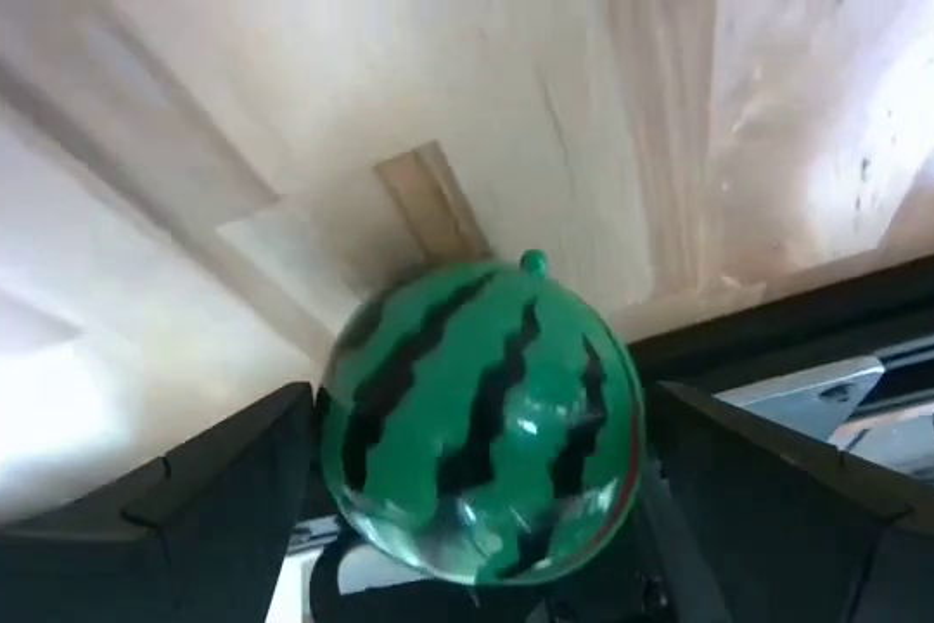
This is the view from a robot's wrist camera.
Self-check: in my camera frame, up or down to aim at the green ball at [479, 400]?
A) down
B) up
=> B
State the lateral offset of the green ball at [479, 400] with respect to the gripper tips. Use centimeters.
=> Left by 0.5 cm.
